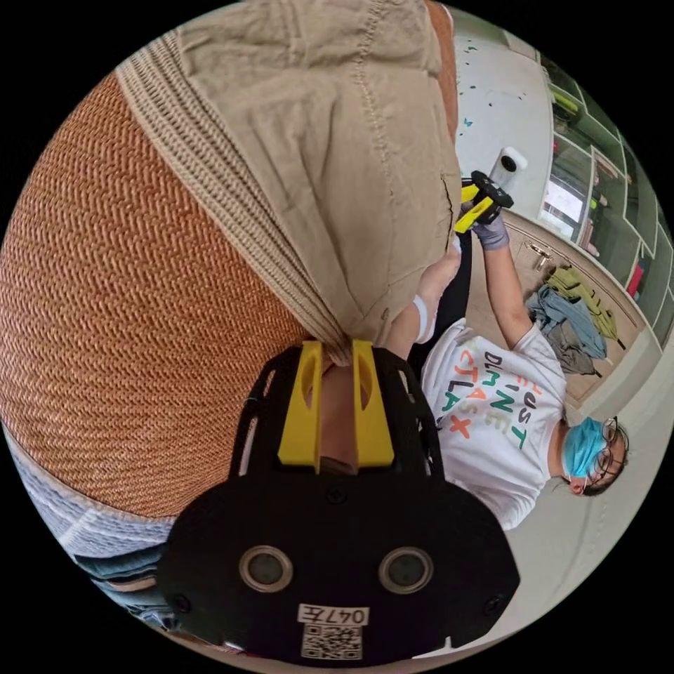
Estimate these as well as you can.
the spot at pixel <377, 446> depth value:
67 millimetres
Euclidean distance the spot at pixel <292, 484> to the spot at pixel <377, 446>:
33 millimetres
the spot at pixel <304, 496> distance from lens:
47 millimetres
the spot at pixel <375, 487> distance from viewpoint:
49 millimetres
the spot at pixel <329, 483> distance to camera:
50 millimetres
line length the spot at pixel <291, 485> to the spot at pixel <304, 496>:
5 millimetres
